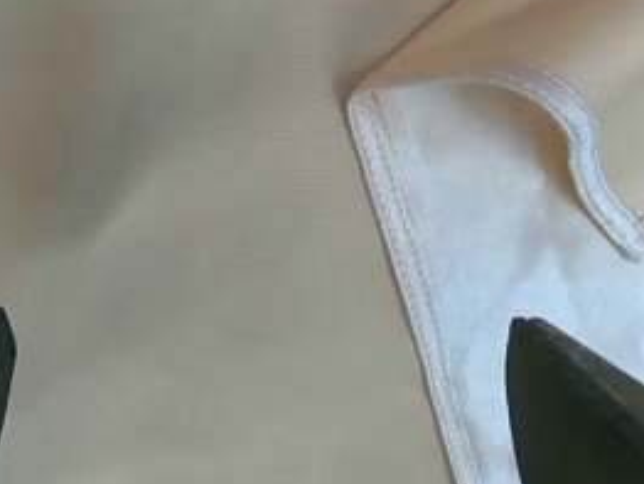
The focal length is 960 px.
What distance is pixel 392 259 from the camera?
252mm

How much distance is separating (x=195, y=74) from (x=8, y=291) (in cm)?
6.6

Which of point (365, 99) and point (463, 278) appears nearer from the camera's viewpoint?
point (365, 99)

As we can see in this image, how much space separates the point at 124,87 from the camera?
0.209 metres

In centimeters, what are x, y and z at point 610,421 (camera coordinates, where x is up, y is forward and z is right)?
(-1.9, 10.2, 3.0)

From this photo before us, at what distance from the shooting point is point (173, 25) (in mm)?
207

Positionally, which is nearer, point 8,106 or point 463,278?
point 8,106

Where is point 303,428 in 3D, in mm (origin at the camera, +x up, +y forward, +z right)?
(-51, 265, -5)

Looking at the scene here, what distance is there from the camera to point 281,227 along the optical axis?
9.33 inches

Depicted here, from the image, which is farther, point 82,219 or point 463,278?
point 463,278

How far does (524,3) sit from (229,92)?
7.6cm

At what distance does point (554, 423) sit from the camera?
0.124 metres

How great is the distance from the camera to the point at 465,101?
0.239 metres

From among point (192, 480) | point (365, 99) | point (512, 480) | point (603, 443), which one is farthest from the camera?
point (512, 480)

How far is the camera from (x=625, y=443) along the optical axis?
9.7 centimetres

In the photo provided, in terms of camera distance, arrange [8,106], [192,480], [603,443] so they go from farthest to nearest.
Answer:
[192,480]
[8,106]
[603,443]

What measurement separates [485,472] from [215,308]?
108 mm

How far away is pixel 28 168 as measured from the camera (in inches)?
8.26

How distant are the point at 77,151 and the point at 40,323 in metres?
0.044

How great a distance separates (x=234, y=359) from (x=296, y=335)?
0.017 meters

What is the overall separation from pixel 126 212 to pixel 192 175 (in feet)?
0.058

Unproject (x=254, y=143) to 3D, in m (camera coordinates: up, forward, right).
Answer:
(0.023, 0.225, -0.016)

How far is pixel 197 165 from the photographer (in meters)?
0.223
